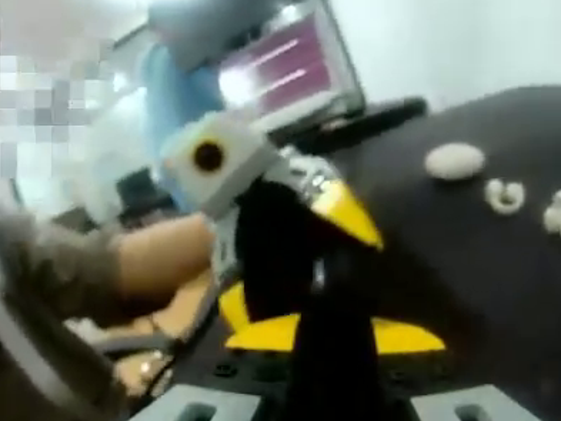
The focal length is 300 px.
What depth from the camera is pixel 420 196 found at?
25.0 centimetres

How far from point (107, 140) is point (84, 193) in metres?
0.672

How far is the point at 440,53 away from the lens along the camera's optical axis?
2.909ft

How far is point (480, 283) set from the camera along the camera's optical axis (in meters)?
0.121

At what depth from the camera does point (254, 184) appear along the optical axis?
0.770ft

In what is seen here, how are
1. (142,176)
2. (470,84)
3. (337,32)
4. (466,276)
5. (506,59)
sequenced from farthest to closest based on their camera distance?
(142,176) → (337,32) → (470,84) → (506,59) → (466,276)

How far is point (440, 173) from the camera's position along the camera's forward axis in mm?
242

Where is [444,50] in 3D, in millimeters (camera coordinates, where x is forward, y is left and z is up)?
(844, -563, 564)

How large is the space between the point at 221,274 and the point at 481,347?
0.517 feet

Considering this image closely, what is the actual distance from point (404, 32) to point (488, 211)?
1.235 meters

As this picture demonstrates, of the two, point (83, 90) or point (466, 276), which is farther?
point (83, 90)

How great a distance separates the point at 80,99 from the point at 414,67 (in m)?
3.215

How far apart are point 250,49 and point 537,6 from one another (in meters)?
0.763

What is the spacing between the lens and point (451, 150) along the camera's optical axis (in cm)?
24.3

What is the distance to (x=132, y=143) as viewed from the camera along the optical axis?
8.937ft

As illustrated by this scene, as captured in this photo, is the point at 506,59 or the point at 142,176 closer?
the point at 506,59

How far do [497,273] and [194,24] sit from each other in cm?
95.5

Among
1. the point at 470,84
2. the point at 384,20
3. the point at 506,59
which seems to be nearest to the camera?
the point at 506,59

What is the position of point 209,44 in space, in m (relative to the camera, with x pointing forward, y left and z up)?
(0.786, 0.231, 0.477)

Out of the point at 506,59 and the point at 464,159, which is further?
the point at 506,59

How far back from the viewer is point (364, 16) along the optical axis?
1382 millimetres

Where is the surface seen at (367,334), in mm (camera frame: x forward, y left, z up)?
(94, -28, -43)

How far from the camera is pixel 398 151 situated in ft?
1.417
